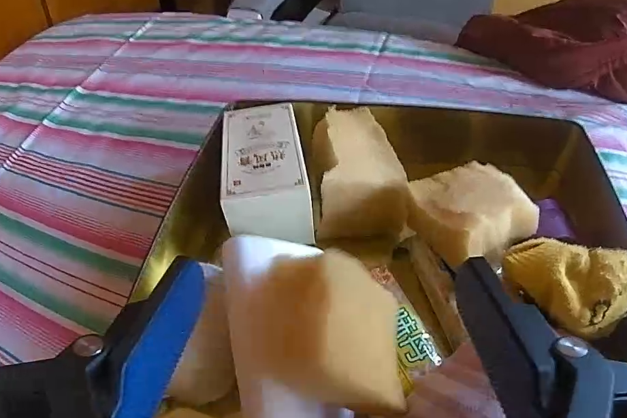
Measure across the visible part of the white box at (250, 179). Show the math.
True size ≈ 5.2 cm
Edge pixels: (220, 183), (306, 172)
Size in pixels = √((306 - 220)² + (183 - 172)²) = 87 px
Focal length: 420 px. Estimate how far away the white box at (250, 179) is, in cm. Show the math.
Distance = focal length × true size / size in pixels = 420 × 5.2 / 87 = 25.1 cm
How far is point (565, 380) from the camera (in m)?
0.060
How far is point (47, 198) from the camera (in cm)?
30.5
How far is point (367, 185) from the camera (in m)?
0.247
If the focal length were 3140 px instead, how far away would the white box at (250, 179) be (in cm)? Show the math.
Distance = focal length × true size / size in pixels = 3140 × 5.2 / 87 = 187.7 cm
